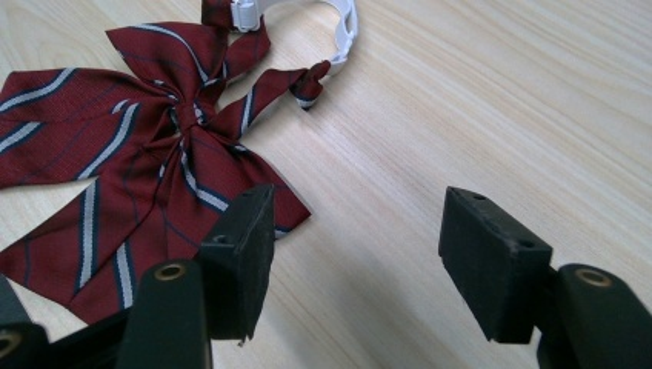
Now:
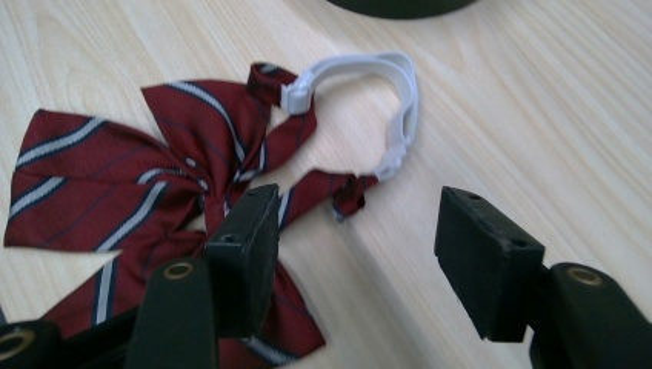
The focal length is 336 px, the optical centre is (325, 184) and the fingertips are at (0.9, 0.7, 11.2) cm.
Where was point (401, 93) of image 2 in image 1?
[340, 8]
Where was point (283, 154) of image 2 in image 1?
[243, 65]
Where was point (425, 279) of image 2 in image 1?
[395, 147]
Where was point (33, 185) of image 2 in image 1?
[11, 129]
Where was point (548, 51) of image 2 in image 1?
out of view
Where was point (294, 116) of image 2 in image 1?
[247, 33]
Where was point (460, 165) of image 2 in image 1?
[406, 55]
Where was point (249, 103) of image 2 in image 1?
[207, 34]
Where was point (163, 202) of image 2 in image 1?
[138, 121]
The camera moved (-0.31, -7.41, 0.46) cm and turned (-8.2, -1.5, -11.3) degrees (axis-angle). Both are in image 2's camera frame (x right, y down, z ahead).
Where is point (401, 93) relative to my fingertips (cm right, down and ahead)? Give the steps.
Match in image 1: (340, 8)
Lens distortion: small
Without the rotation = (340, 8) rotated by (8.2, 1.5, 11.3) degrees = (393, -51)
Shift in y = -51 - 93 = -144 px
Pixels from centre = -51 - 184 = -235 px
Depth = (focal length * move down - pixels from centre * move ahead) / shift = (336 * (-7.41) - (-235) * 0.46) / (-144) = (-2489.76 - (-108.1)) / (-144) = -2381.66 / (-144) = 16.5 cm
Right of the camera = (x - centre x) * depth / focal length = (401 - 325) * 16.5 / 336 = 3.7 cm
Down from the camera = (y - centre y) * depth / focal length = (93 - 184) * 16.5 / 336 = -4.5 cm
From the fingertips = (right, down, depth) - fingertips = (3.7, -4.5, 16.5) - (0.9, 0.7, 11.2) = (2.8, -5.2, 5.3) cm
Would closing now pinch that exact spot? no
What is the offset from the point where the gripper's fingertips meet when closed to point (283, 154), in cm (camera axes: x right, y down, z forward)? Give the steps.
Match in image 1: (243, 65)
Lens distortion: small
Without the rotation = (243, 65) rotated by (8.2, 1.5, 11.3) degrees = (278, -6)
Shift in y = -6 - 154 = -160 px
Pixels from centre = -6 - 184 = -190 px
Depth = (focal length * move down - pixels from centre * move ahead) / shift = (336 * (-7.41) - (-190) * 0.46) / (-160) = (-2489.76 - (-87.4)) / (-160) = -2402.36 / (-160) = 15.0 cm
Right of the camera = (x - centre x) * depth / focal length = (283 - 325) * 15.0 / 336 = -1.9 cm
Down from the camera = (y - centre y) * depth / focal length = (154 - 184) * 15.0 / 336 = -1.3 cm
From the fingertips = (right, down, depth) - fingertips = (-1.9, -1.3, 15.0) - (0.9, 0.7, 11.2) = (-2.8, -2.0, 3.8) cm
Would closing now pinch that exact spot? no
